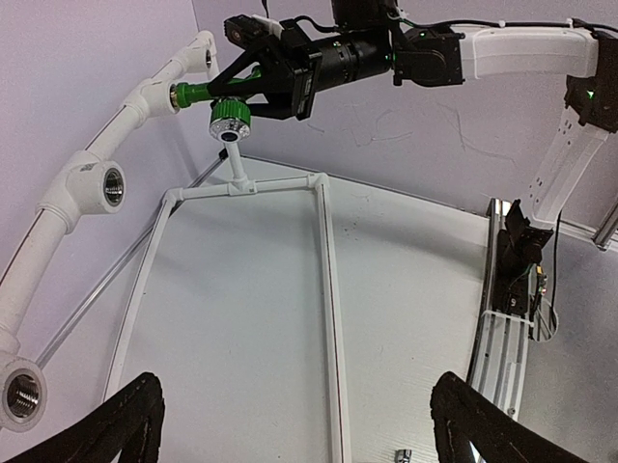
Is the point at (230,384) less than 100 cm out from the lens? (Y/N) Y
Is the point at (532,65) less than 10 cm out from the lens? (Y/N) N
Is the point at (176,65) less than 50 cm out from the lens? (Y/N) Y
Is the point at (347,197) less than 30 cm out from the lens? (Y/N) N
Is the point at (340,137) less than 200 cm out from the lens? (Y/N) Y
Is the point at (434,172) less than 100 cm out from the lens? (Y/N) Y
